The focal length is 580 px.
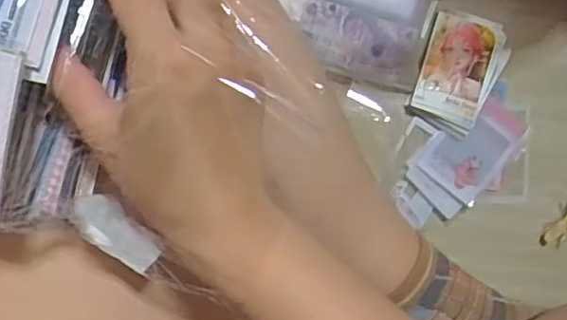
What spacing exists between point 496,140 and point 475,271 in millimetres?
121

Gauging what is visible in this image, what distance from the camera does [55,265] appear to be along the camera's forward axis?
31.1cm

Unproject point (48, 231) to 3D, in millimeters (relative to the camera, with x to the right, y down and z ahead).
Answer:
(-124, 38, 307)

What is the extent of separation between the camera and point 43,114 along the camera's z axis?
279 millimetres

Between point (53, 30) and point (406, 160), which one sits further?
point (406, 160)

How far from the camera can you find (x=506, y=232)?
1.673 ft

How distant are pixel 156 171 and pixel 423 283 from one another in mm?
260

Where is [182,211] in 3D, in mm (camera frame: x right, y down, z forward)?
(-42, 22, 243)

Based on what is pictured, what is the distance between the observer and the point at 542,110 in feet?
1.631

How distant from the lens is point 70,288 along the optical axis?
1.035 ft

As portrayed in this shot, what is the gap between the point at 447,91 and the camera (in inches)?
18.35

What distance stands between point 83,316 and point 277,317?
0.135 meters

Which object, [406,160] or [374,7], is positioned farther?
[406,160]

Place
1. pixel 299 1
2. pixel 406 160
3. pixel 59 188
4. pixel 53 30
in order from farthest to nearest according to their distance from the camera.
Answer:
pixel 406 160 → pixel 299 1 → pixel 59 188 → pixel 53 30

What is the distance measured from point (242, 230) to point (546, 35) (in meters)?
0.359

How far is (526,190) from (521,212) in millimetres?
20

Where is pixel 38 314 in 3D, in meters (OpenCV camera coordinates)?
(-0.134, 0.085, 0.318)

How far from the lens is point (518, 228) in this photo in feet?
1.670

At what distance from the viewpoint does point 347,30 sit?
442 millimetres

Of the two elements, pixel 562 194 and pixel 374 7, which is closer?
pixel 374 7

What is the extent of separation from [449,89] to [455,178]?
75mm

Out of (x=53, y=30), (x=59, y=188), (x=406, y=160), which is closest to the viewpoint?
(x=53, y=30)

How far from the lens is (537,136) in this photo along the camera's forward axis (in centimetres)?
50.0
